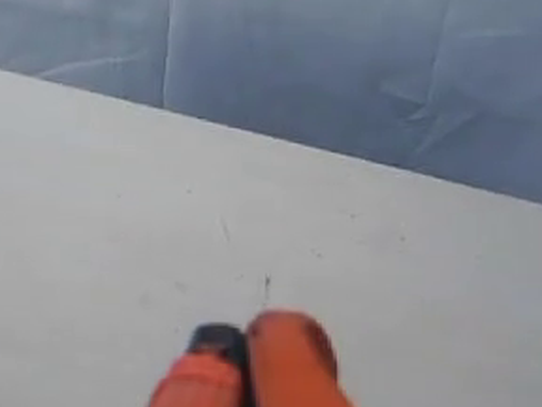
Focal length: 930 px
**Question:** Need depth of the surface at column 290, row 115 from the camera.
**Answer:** 0.886 m

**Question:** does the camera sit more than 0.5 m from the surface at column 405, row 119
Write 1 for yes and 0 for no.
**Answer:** 1

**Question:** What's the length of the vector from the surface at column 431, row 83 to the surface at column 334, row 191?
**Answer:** 0.172 m

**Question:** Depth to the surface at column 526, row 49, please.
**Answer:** 0.786 m

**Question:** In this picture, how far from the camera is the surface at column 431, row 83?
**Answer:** 0.830 m

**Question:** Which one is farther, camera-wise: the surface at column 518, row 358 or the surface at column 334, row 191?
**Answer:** The surface at column 334, row 191

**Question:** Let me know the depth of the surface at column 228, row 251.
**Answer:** 0.644 m

